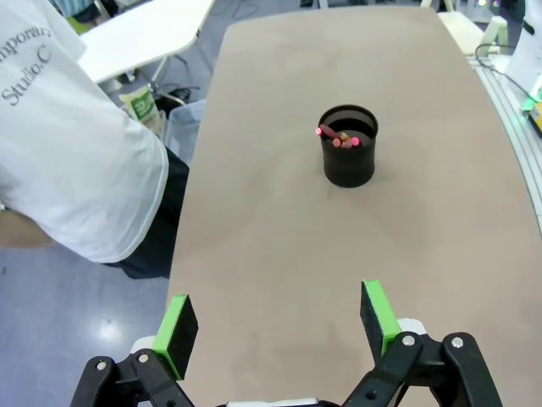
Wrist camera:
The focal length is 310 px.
In the depth comparison of point (260, 364) and point (337, 214), the closer one is point (260, 364).
distance from the holder at (347, 147) to point (102, 112) is roughly 46.3 centimetres
In this image, the depth of the holder at (347, 147) is roughly 38.1 centimetres.
